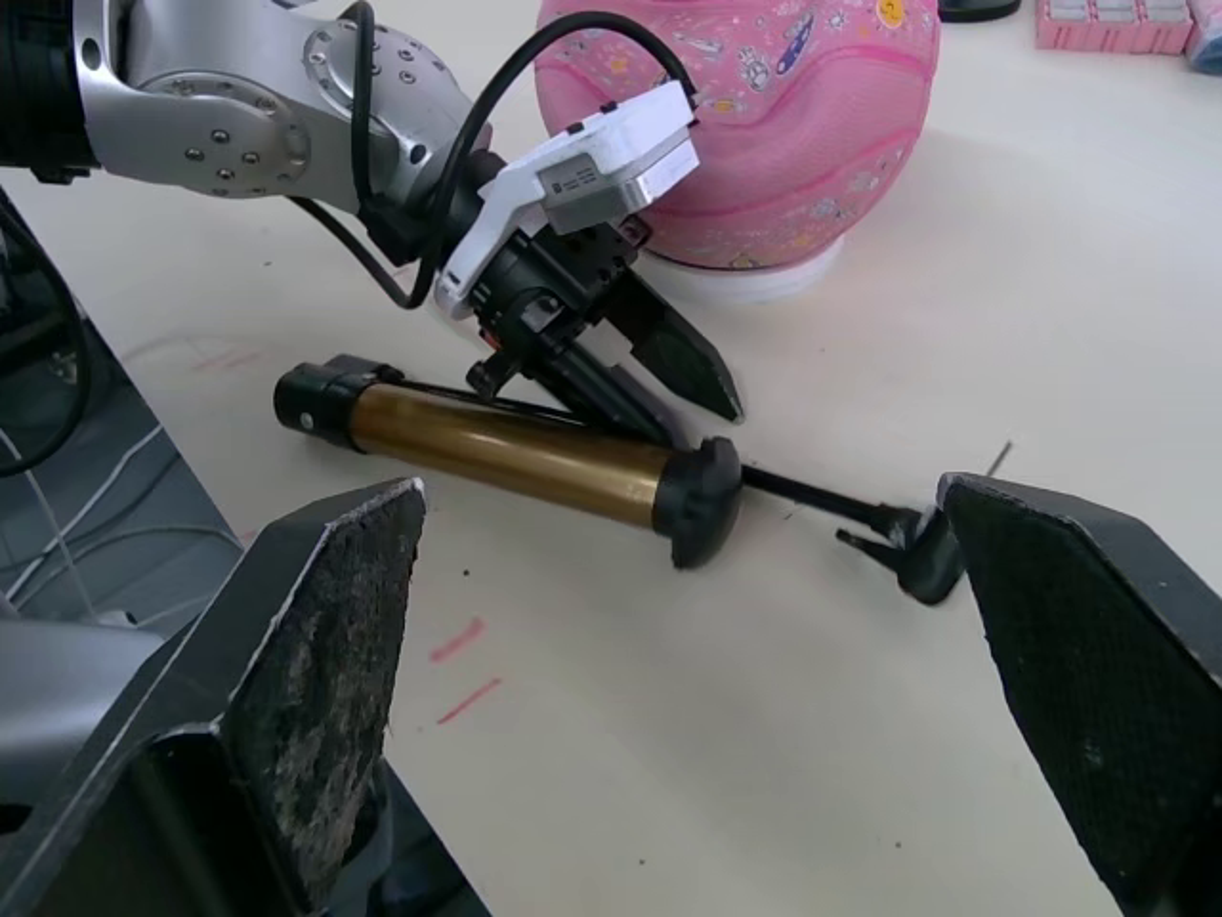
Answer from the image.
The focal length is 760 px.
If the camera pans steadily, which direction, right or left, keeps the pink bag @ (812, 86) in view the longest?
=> right
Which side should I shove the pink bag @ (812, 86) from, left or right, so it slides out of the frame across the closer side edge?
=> left
